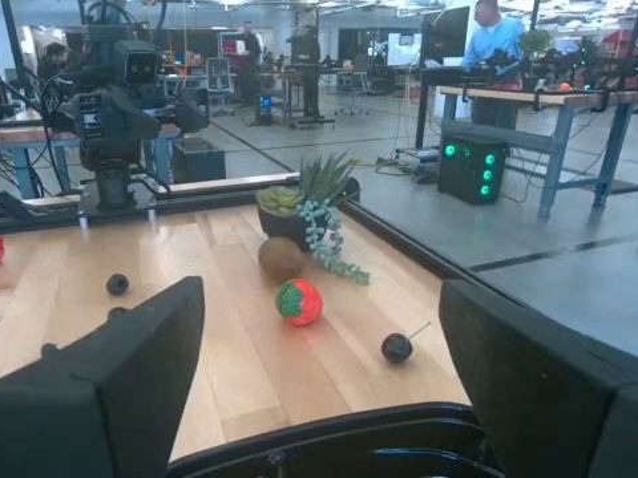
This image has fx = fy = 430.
The depth at pixel (363, 173) is 4.13 metres.
Pixel (298, 108) appears at a camera distance of 4.37 metres.
The depth offset of pixel (289, 80) relative to pixel (270, 361) is 3.84 metres.
By my estimate, pixel (428, 194) is 3.60 metres from the camera.
